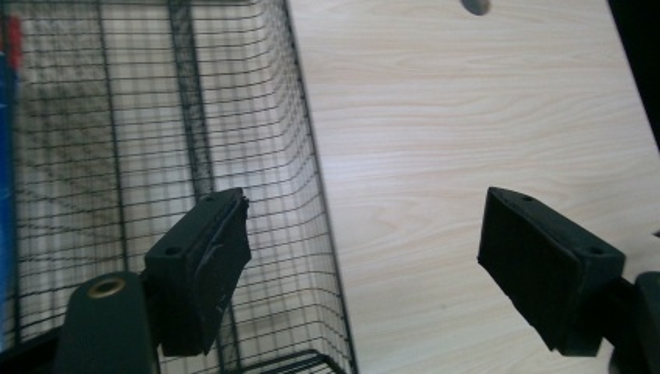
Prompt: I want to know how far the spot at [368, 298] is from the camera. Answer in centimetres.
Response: 32.4 centimetres from the camera.

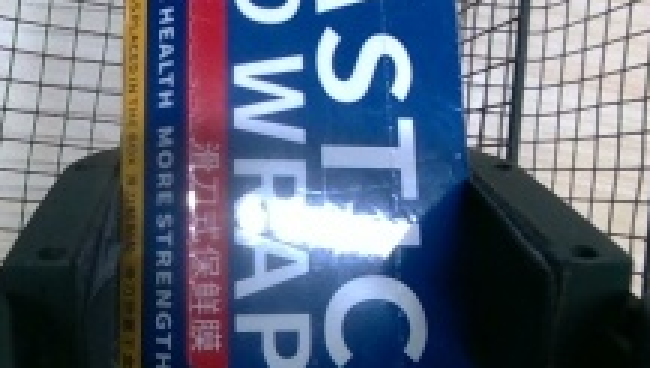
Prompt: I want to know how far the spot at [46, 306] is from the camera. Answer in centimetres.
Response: 6.5 centimetres from the camera.

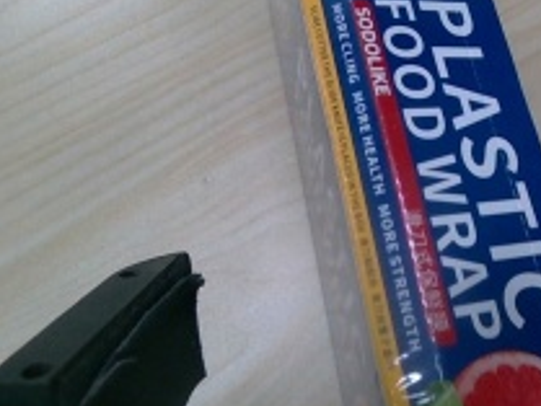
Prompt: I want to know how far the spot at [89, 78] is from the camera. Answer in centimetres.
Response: 19.4 centimetres from the camera.

